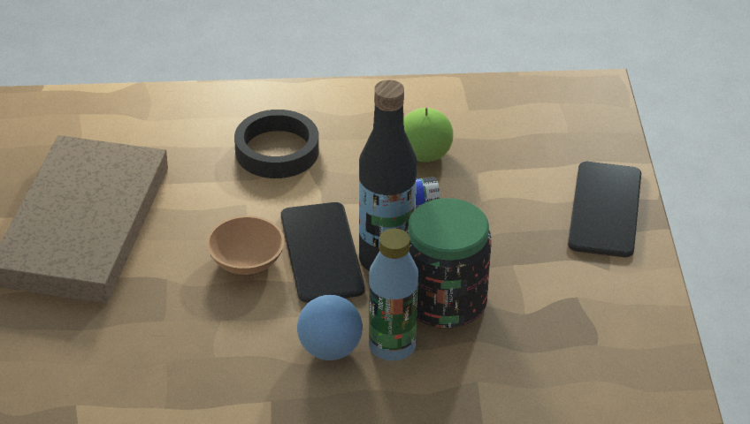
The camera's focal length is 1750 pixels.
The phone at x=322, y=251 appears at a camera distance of 1.91 m.
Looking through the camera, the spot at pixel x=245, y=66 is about 3.33 m away.
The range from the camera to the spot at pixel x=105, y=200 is 1.94 m.
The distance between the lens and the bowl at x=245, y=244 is 1.92 m.
